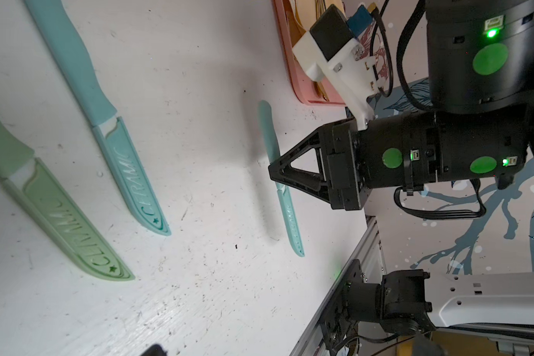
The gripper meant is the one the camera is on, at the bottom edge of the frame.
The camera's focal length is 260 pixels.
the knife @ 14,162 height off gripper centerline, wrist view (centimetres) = 4.6 up
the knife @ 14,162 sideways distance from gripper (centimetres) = 14.6 to the left
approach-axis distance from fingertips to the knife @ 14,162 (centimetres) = 6.9
